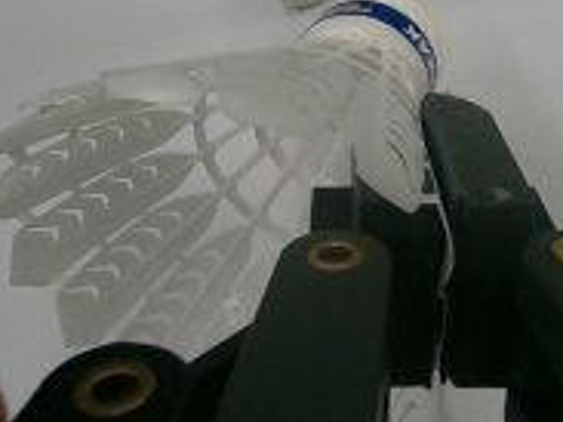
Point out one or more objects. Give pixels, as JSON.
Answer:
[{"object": "shuttlecock", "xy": [241, 146]}]

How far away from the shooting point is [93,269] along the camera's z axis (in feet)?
0.459

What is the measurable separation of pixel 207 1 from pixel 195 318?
0.113 meters

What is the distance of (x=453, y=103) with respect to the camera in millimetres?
118

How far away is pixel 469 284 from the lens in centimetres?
8.1

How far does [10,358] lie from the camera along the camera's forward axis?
0.560 ft

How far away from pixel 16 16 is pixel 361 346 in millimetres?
215

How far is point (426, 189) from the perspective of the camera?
0.312ft

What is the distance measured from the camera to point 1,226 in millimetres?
192

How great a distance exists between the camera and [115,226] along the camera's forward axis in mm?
141

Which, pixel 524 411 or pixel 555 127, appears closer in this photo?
pixel 524 411

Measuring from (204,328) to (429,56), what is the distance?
0.081m

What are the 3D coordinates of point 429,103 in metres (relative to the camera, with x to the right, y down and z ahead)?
(0.027, -0.020, 0.119)

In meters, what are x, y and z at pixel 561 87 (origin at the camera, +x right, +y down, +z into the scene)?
(0.072, -0.031, 0.162)

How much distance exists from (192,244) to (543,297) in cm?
9.6

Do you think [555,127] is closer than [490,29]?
Yes

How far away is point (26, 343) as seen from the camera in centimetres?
17.1

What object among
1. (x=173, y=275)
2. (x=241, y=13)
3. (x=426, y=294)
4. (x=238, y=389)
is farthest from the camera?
(x=241, y=13)
